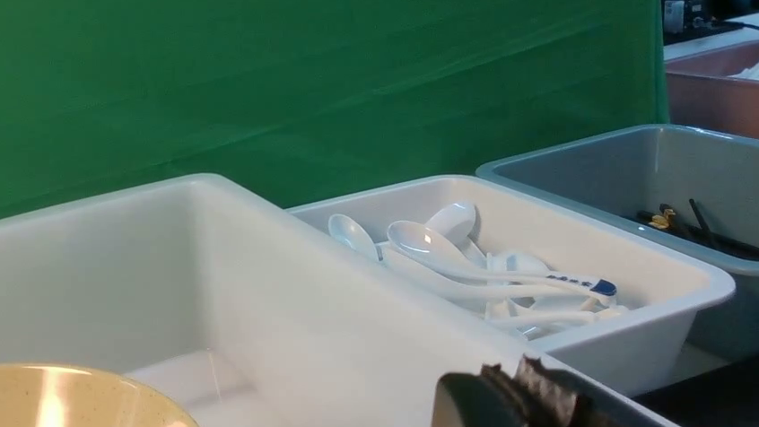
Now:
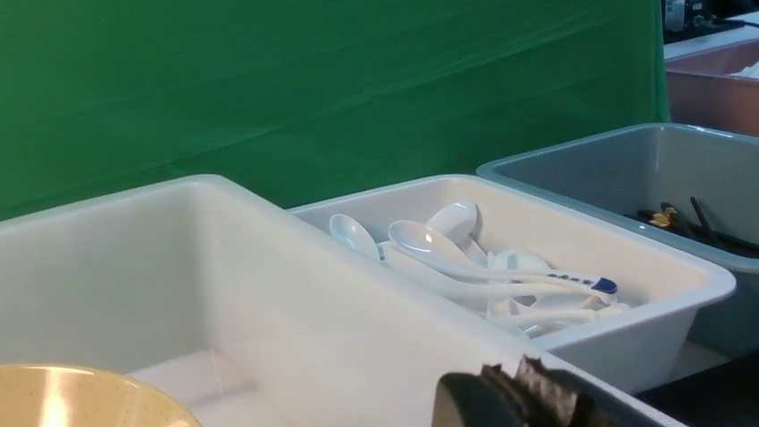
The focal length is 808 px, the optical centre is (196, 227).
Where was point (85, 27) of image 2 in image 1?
[84, 25]
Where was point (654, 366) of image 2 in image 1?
[653, 368]
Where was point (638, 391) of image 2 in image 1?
[637, 393]
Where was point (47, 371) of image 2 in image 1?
[45, 371]
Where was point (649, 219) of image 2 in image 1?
[648, 221]
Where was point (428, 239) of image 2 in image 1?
[427, 239]
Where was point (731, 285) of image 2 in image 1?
[730, 288]
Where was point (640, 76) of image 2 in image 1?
[639, 78]
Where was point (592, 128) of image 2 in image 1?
[592, 129]
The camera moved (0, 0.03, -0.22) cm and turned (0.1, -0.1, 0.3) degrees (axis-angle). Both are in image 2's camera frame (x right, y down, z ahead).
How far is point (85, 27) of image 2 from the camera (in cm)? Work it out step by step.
Match in image 1: (84, 25)
Lens distortion: small
Corrected for the turn = (84, 25) rotated by (-0.1, 0.1, -0.3) degrees = (84, 27)
Disparity in x = 84 - 85 = -1 px, too small to triangulate
Estimated depth ≈ 62.1 cm
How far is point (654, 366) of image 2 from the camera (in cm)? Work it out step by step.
Match in image 1: (653, 368)
Lens distortion: small
Corrected for the turn = (653, 368) rotated by (-0.1, 0.1, -0.3) degrees = (656, 367)
Disparity in x = 656 - 654 = 2 px, too small to triangulate
Estimated depth ≈ 52.4 cm
